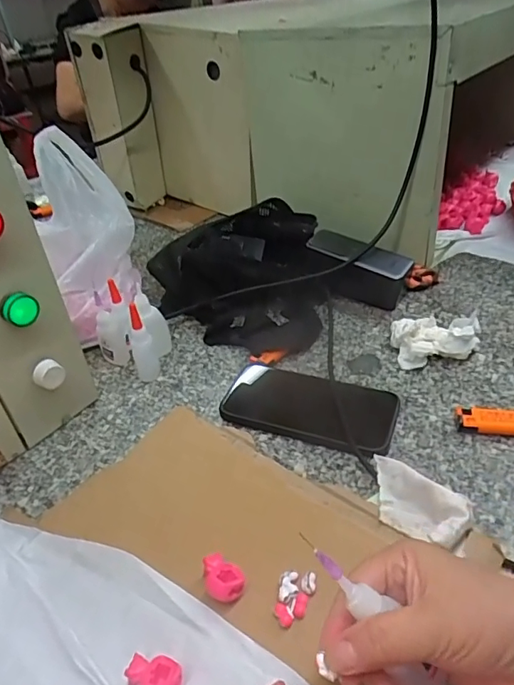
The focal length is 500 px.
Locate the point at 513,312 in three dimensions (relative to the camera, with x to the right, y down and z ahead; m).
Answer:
(0.305, -0.035, 0.600)

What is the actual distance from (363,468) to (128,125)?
694mm

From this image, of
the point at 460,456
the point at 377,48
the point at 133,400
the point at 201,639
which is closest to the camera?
the point at 201,639

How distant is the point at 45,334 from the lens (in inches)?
17.86

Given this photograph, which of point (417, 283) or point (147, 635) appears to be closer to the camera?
point (147, 635)

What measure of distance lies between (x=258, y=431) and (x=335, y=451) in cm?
7.6

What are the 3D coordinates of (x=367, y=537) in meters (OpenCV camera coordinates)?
(0.082, 0.145, 0.375)

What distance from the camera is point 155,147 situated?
0.928 m

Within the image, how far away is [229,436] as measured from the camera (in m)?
0.476

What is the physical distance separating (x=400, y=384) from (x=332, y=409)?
0.092m

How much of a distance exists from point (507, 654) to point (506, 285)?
1.688ft

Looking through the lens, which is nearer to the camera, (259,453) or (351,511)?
(351,511)

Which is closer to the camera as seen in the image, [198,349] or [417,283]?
[198,349]

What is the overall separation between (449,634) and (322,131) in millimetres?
679

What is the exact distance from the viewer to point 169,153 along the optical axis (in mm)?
973

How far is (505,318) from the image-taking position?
592 mm

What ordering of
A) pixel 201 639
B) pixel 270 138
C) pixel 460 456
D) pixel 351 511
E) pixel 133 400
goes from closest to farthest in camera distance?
pixel 201 639 < pixel 351 511 < pixel 460 456 < pixel 133 400 < pixel 270 138

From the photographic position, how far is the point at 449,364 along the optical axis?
1.748ft

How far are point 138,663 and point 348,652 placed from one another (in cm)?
13.4

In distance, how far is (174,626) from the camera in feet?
1.079

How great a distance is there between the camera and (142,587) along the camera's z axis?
35.0 centimetres

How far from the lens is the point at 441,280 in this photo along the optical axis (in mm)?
666

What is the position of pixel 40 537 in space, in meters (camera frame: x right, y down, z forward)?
(-0.166, 0.150, 0.388)
